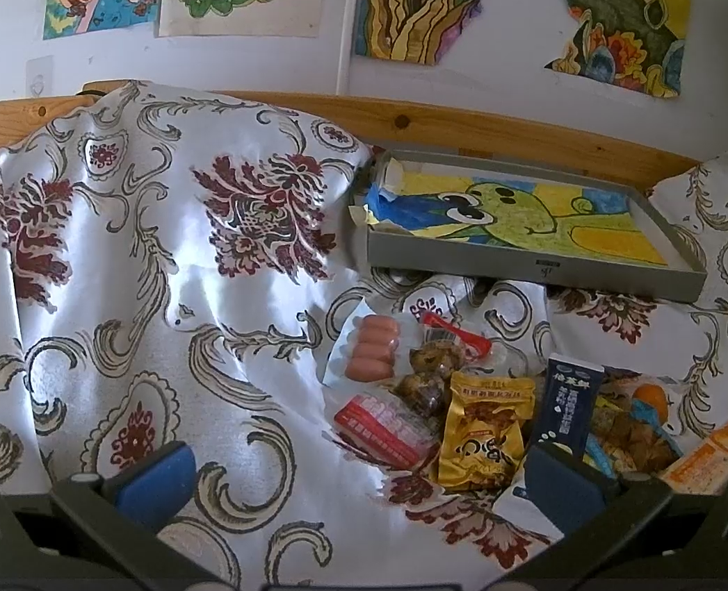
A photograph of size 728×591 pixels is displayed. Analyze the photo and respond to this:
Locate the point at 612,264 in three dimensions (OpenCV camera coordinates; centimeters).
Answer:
(23.6, -3.1, 45.0)

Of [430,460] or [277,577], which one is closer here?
[277,577]

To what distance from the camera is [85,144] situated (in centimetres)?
44.0

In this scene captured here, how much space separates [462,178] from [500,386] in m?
0.38

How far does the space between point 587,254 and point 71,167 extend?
532mm

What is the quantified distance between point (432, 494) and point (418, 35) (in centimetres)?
66.3

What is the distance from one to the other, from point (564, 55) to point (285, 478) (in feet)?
2.39

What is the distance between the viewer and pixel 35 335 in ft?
0.87

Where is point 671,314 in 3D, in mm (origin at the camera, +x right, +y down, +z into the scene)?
(299, 16, 438)

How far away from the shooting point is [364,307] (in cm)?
42.7

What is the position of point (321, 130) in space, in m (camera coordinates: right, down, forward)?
(-0.051, -0.200, 0.600)

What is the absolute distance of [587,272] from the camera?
1.494 feet

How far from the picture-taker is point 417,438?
32.8 cm

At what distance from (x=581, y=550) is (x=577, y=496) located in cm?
4.1

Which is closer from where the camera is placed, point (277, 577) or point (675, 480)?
point (277, 577)

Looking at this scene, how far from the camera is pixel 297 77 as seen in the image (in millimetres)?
728

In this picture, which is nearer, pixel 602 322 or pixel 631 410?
pixel 631 410

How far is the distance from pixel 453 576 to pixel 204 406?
6.11 inches

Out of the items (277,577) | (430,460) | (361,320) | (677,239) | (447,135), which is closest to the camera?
(277,577)

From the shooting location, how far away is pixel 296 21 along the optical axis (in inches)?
27.44

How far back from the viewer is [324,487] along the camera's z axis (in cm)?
24.4

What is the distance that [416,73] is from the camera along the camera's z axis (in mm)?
717

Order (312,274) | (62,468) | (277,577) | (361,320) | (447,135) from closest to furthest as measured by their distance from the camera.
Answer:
1. (277,577)
2. (62,468)
3. (361,320)
4. (312,274)
5. (447,135)
